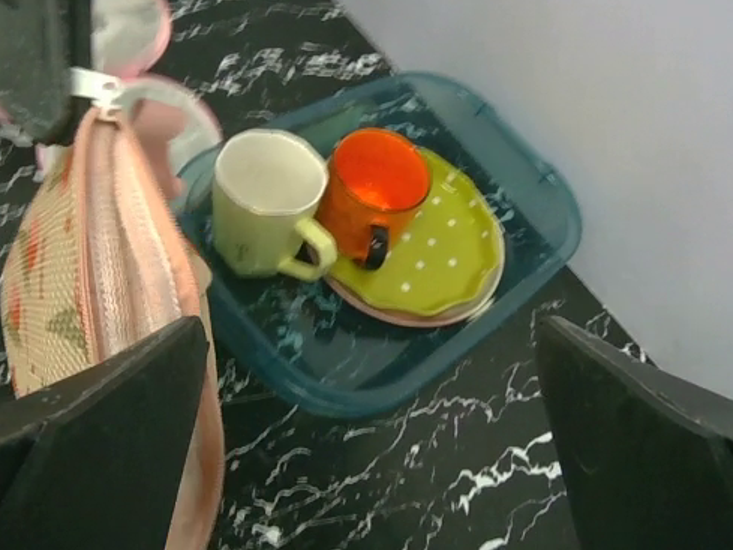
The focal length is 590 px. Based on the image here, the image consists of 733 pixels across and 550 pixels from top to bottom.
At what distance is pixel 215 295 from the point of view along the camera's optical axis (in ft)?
1.35

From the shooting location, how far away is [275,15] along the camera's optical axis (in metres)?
0.70

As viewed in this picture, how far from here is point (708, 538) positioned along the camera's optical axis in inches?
2.88

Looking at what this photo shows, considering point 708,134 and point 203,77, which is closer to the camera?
point 708,134

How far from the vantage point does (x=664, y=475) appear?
84mm

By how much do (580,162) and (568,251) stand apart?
10.3 centimetres

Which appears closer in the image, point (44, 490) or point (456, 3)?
point (44, 490)

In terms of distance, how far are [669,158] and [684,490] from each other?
1.661 ft

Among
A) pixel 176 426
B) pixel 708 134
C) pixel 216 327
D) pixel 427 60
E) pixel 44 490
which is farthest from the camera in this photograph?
pixel 427 60

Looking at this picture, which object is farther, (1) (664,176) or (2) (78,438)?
(1) (664,176)

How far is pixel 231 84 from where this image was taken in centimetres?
62.5

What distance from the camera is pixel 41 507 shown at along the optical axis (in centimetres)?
7.8

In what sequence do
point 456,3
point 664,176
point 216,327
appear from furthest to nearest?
point 456,3
point 664,176
point 216,327

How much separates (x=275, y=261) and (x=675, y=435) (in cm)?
42.0

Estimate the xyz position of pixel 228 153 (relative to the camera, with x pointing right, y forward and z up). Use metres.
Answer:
(-0.103, 0.435, 0.091)

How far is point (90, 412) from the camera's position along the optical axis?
0.09 meters

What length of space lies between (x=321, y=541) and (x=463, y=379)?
187mm

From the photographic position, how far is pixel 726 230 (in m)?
0.50

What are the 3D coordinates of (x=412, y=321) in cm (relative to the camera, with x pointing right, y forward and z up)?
(4.1, 52.3, -4.1)

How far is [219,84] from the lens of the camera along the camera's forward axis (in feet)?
2.03

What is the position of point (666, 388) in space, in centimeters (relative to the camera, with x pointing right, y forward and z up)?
(4.8, 9.4, -1.8)

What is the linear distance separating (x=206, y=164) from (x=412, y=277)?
0.688ft

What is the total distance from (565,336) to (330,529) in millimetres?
364
